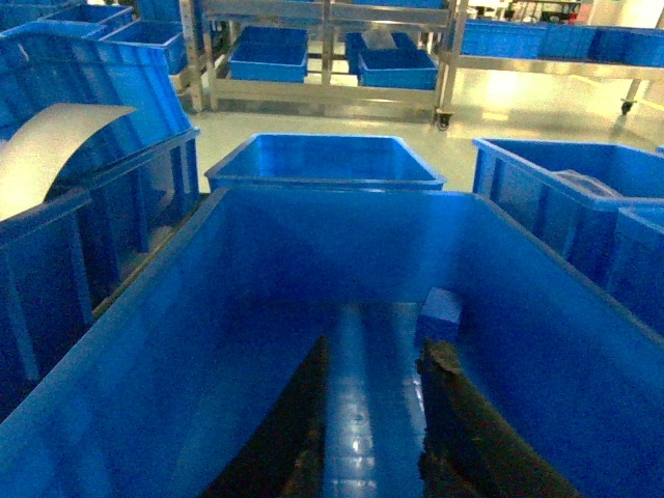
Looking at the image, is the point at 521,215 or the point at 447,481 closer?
the point at 447,481

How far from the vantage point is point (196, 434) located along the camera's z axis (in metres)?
0.355

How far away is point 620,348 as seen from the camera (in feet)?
0.823

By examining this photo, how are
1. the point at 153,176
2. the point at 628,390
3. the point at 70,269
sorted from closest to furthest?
the point at 628,390 → the point at 70,269 → the point at 153,176

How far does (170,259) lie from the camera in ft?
1.015

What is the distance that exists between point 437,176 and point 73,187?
0.439 m

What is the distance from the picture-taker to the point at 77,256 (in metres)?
0.455

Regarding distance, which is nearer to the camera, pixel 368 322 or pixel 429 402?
pixel 429 402

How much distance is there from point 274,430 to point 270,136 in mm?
886

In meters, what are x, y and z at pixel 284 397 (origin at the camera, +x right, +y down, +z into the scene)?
(-0.010, 0.026, 0.078)

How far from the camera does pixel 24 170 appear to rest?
42.3 cm

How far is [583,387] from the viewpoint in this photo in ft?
0.925

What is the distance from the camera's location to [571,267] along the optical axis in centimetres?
31.7

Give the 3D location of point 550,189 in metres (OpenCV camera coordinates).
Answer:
(0.306, -0.103, 0.611)

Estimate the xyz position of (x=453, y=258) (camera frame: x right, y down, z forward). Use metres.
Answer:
(0.140, -0.001, 0.524)

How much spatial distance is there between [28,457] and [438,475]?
0.161 metres

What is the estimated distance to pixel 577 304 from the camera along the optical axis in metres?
0.293

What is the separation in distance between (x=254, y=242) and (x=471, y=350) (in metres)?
0.284

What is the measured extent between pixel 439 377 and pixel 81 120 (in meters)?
0.505

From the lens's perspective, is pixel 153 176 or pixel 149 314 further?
pixel 153 176

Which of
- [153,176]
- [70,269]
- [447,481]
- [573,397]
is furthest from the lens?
[153,176]

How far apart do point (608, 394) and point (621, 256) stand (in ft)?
0.910

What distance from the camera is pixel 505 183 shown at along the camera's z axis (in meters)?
0.773
